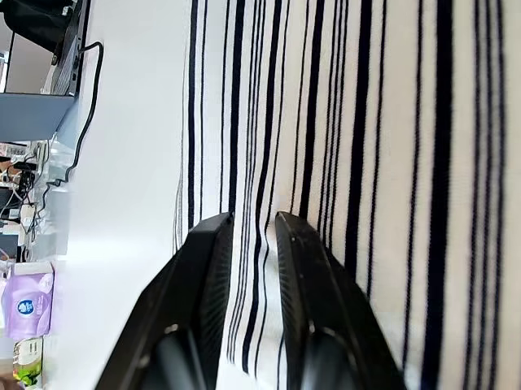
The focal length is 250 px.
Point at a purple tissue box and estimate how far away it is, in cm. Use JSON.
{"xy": [28, 292], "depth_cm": 43.1}
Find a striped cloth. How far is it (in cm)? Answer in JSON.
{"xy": [361, 117], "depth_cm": 8.2}
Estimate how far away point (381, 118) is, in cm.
7.7
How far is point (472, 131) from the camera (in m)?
0.062
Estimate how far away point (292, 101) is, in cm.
10.2
